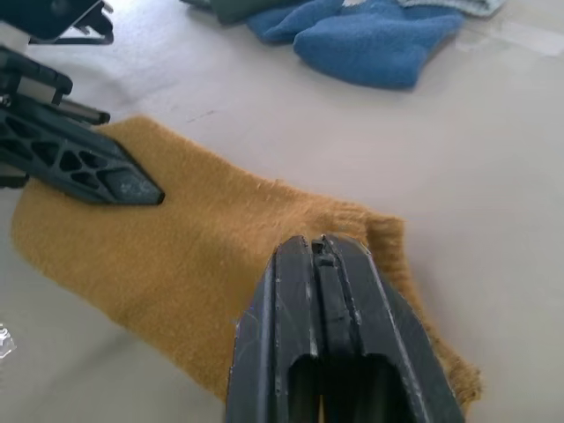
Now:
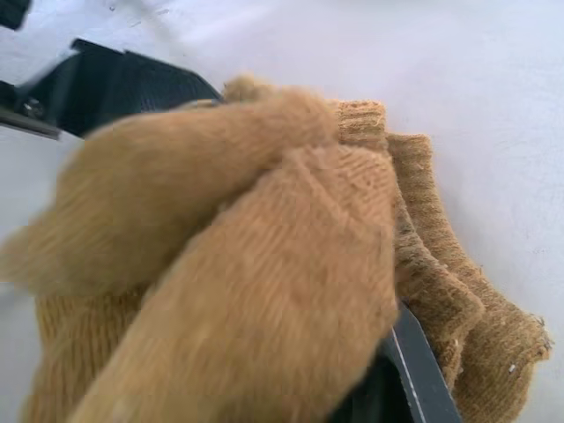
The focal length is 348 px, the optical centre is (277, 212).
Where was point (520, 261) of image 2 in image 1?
[480, 327]
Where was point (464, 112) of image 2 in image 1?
[441, 204]
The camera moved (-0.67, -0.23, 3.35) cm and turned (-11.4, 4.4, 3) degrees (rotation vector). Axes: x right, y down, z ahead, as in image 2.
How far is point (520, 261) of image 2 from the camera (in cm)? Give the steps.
Same point in image 1: (480, 327)
Lens distortion: small
Without the rotation = (480, 327) rotated by (11.4, -4.4, -3) degrees = (442, 242)
Disparity in x = 442 - 520 = -78 px
Pixels from centre = 442 - 277 = 165 px
Depth = (focal length * move right - pixels from centre * move ahead) / disparity = (348 * (-0.67) - 165 * 3.35) / (-78) = (-233.16 - 552.75) / (-78) = -785.91 / (-78) = 10.1 cm
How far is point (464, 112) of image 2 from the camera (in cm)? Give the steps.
Same point in image 1: (441, 204)
Lens distortion: small
Without the rotation = (441, 204) rotated by (11.4, -4.4, -3) degrees = (411, 127)
Disparity in x = 411 - 464 = -53 px
Pixels from centre = 411 - 277 = 134 px
Depth = (focal length * move right - pixels from centre * move ahead) / disparity = (348 * (-0.67) - 134 * 3.35) / (-53) = (-233.16 - 448.9) / (-53) = -682.06 / (-53) = 12.9 cm
